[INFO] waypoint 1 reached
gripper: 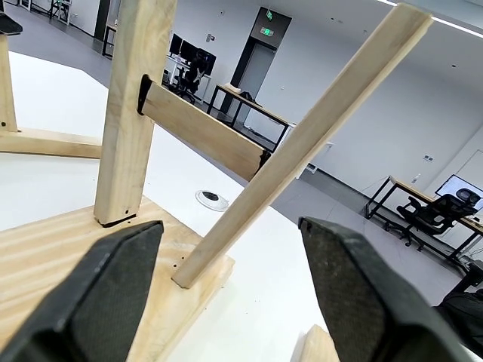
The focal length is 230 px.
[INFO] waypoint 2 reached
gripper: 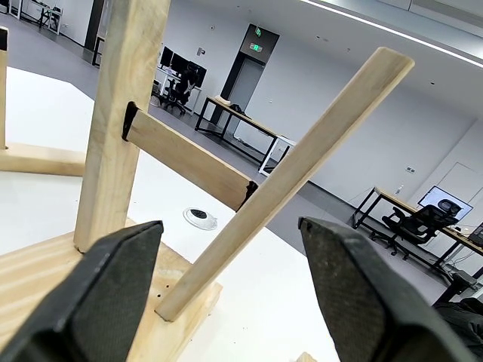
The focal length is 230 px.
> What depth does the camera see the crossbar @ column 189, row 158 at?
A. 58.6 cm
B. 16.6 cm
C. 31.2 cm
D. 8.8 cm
B
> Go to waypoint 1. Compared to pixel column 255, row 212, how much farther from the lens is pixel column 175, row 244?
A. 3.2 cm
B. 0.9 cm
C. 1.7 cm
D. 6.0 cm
D
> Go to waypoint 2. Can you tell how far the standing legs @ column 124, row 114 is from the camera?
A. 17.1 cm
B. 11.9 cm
A
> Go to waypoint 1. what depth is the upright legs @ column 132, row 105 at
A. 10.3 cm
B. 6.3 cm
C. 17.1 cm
C
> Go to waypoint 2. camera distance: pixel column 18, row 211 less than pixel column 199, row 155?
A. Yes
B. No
B
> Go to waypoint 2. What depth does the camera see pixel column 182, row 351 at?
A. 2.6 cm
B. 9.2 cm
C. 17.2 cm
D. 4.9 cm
C
